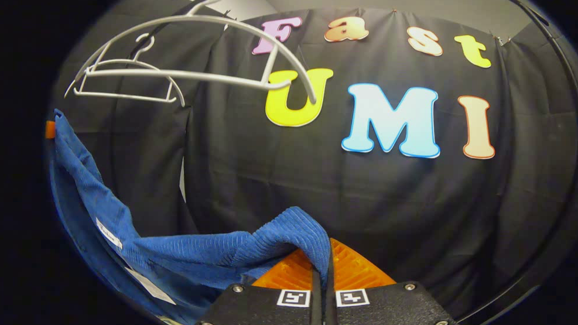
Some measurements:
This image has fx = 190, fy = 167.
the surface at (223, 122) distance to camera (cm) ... 92
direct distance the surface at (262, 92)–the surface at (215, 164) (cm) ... 46
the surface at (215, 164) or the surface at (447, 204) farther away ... surface at (215, 164)
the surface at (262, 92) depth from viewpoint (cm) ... 85
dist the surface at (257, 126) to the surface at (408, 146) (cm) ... 63
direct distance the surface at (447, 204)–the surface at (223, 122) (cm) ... 109
